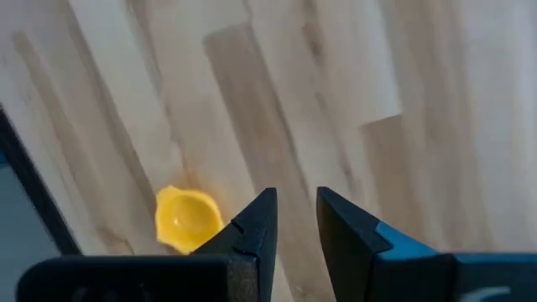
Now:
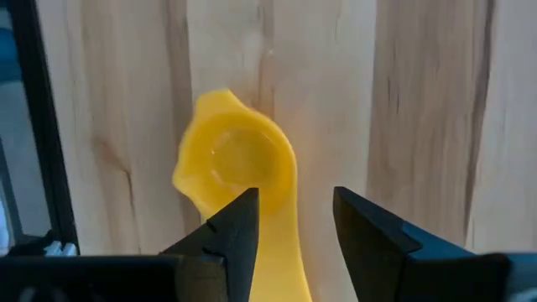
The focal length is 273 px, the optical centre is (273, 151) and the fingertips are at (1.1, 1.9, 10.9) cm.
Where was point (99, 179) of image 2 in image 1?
[107, 251]
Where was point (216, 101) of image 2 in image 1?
[168, 194]
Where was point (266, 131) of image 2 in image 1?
[200, 199]
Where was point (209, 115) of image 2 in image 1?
[166, 202]
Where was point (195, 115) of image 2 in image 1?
[159, 203]
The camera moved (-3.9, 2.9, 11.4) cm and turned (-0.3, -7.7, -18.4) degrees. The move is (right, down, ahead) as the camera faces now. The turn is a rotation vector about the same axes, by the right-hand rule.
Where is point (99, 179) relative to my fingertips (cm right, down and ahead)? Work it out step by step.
Match in image 1: (107, 251)
Lens distortion: small
With the camera's turn undone = (107, 251) rotated by (0.3, 7.7, 18.4) degrees = (133, 195)
Parallax in x = 133 - 99 = 34 px
Pixels from centre = 133 - 273 = -140 px
Depth = (focal length × move right - pixels from centre × move ahead) / parallax = (273 × (-3.9) - (-140) × 11.4) / 34 = (-1064.7 - (-1596)) / 34 = 531.3 / 34 = 15.6 cm
Right of the camera ≈ -10.1 cm
Down from the camera ≈ 1.6 cm
Offset = (right, down, depth) - fingertips = (-10.1, 1.6, 15.6) - (1.1, 1.9, 10.9) = (-11.2, -0.3, 4.7) cm
Would closing now pinch that exact spot? no
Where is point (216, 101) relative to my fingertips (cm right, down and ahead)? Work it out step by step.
Match in image 1: (168, 194)
Lens distortion: small
With the camera's turn undone = (168, 194) rotated by (0.3, 7.7, 18.4) degrees = (200, 163)
Parallax in y = 163 - 101 = 62 px
Pixels from centre = 163 - 151 = 12 px
Depth = (focal length × move down - pixels from centre × move ahead) / parallax = (273 × 2.9 - 12 × 11.4) / 62 = (791.7 - 136.8) / 62 = 654.9 / 62 = 10.6 cm
Right of the camera = (x - centre x) × depth / focal length = (216 - 273) × 10.6 / 273 = -2.2 cm
Down from the camera = (y - centre y) × depth / focal length = (101 - 151) × 10.6 / 273 = -1.9 cm
Offset = (right, down, depth) - fingertips = (-2.2, -1.9, 10.6) - (1.1, 1.9, 10.9) = (-3.3, -3.8, -0.3) cm
Would closing now pinch that exact spot? no
